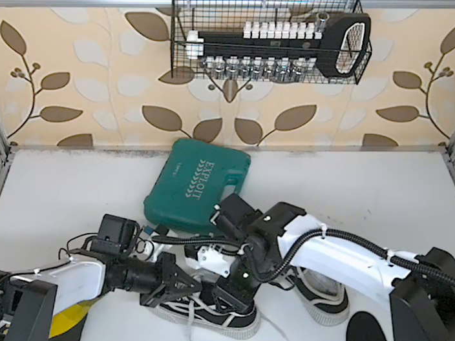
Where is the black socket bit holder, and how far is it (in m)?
(340, 44), 0.853 m
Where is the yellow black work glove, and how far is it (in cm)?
(66, 329), 89.8 cm
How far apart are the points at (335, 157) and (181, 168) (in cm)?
41.1
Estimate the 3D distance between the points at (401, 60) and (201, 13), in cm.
46.9
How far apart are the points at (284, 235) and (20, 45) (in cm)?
74.8
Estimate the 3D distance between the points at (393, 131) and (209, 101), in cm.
48.3
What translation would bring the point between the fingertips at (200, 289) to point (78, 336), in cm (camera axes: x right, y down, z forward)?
-23.4, 9.5, 2.2
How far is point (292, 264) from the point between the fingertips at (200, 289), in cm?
27.7
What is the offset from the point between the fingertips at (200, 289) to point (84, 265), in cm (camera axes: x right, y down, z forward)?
-16.4, -7.5, -21.6
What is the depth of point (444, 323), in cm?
53.1
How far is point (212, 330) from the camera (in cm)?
89.5
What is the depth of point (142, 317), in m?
0.927
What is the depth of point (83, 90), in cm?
112.7
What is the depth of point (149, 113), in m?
1.174
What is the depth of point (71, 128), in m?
1.216
